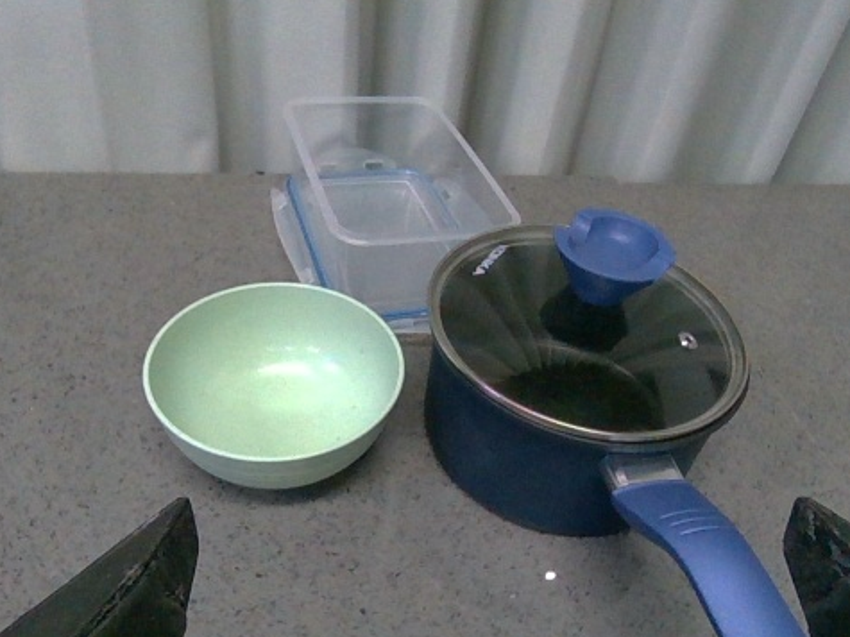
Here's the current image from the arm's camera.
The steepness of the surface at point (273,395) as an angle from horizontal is 16°.
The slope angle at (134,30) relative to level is 86°.
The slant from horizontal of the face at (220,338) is 66°.
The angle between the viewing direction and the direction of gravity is 53°.
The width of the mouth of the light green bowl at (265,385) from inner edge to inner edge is 12 centimeters.
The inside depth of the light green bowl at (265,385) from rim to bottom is 5 centimeters.
